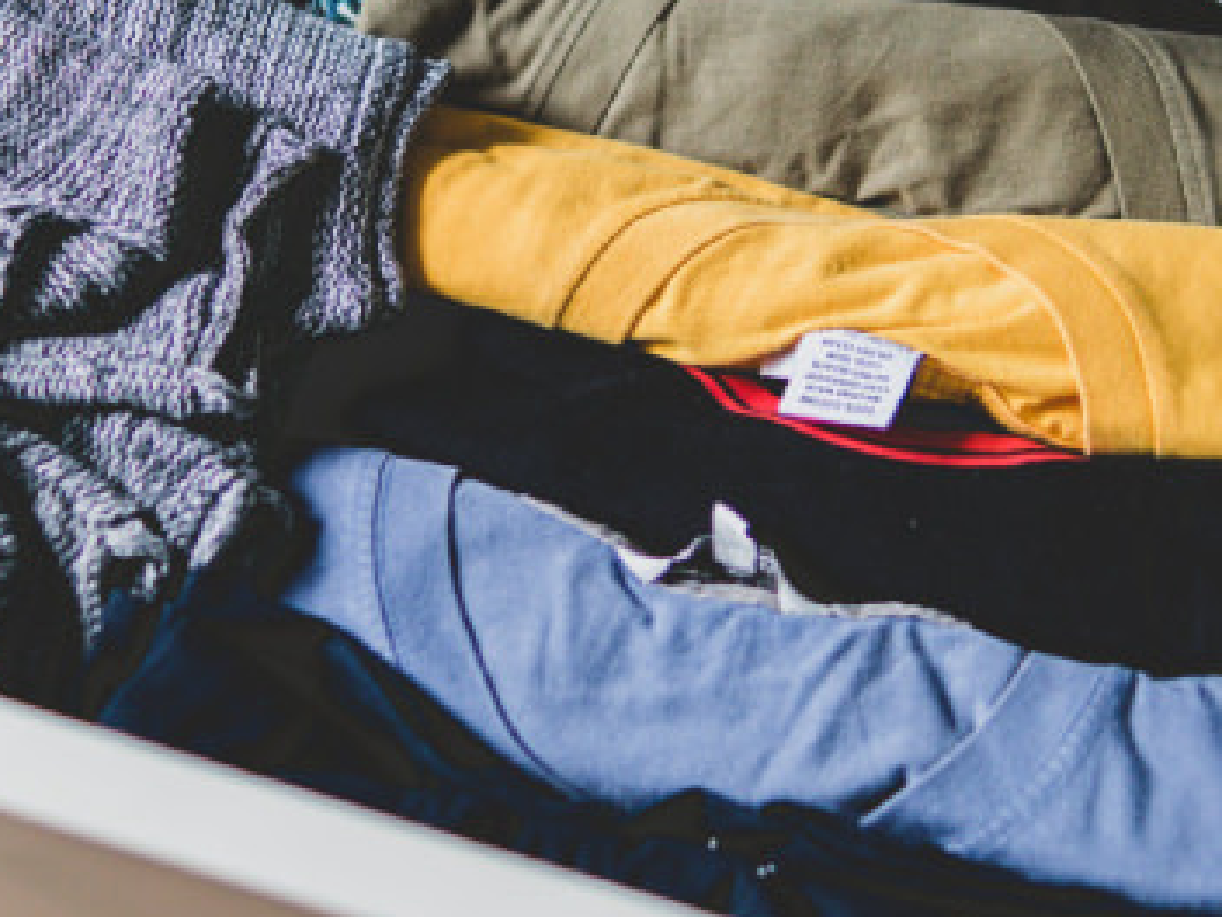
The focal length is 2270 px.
1. Roughly how far is the folded yellow shirt at pixel x=900, y=283 from the black fabric garment at pixel x=890, y=519 in the actual scene? [m] Round it. Number only.
0.08
2. Give the depth of the black fabric garment at pixel x=890, y=519 relative to the camera. [m] Round it. Number only.
0.73
3. Kindly provide the distance between the white clothing tag at pixel x=848, y=380 and the olive green folded shirt at pixel x=921, y=95. [m] Round it. Number only.
0.11
4. does point x=255, y=140 exceed 1 meter in distance from the camera
Yes or no?
No.
